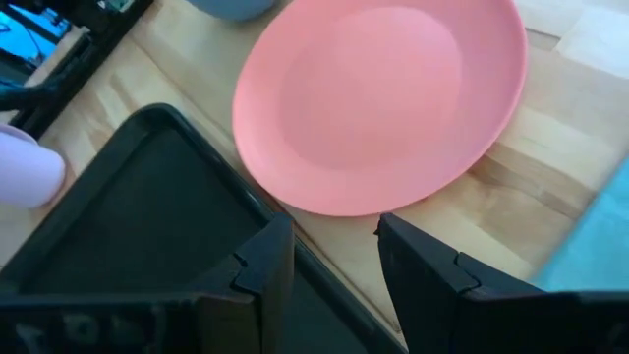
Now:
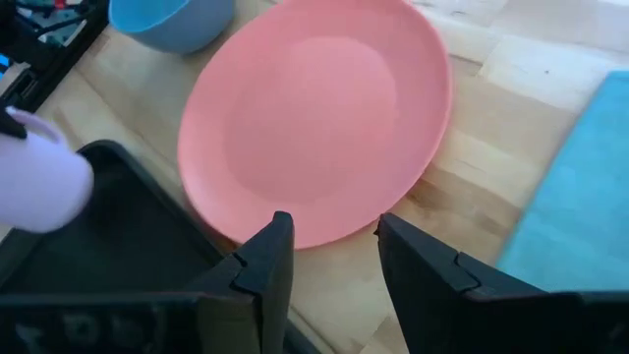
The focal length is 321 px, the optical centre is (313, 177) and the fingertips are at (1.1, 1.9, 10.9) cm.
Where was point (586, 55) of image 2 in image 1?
out of view
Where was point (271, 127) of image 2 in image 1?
[326, 97]
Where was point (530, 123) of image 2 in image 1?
[613, 102]
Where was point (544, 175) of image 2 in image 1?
[624, 158]
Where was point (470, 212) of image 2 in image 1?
[536, 191]
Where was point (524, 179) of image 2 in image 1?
[601, 161]
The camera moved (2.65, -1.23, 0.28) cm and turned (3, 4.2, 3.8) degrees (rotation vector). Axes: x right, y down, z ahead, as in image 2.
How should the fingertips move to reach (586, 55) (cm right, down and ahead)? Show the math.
Match in image 1: out of view, so can't triangulate
Depth ≈ 22.1 cm
Right of the camera ≈ 19.0 cm
Down from the camera ≈ -8.5 cm
Offset = (right, down, depth) - fingertips = (19.0, -8.5, 22.1) - (1.1, 1.9, 10.9) = (17.9, -10.4, 11.2) cm
Between the fingers? no
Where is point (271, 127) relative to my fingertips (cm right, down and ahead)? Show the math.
Match in image 1: (326, 97)
Lens distortion: small
With the camera's turn undone = (326, 97) rotated by (-3, -4.2, -3.8) degrees = (298, 115)
Disparity in x = 298 - 271 = 27 px
Pixels from centre = 298 - 313 = -15 px
Depth = (focal length * move right - pixels from centre * move ahead) / disparity = (321 * 2.65 - (-15) * 0.28) / 27 = (850.65 - (-4.2)) / 27 = 854.85 / 27 = 31.7 cm
Right of the camera = (x - centre x) * depth / focal length = (271 - 313) * 31.7 / 321 = -4.1 cm
Down from the camera = (y - centre y) * depth / focal length = (127 - 177) * 31.7 / 321 = -4.9 cm
Offset = (right, down, depth) - fingertips = (-4.1, -4.9, 31.7) - (1.1, 1.9, 10.9) = (-5.2, -6.8, 20.8) cm
Between the fingers? no
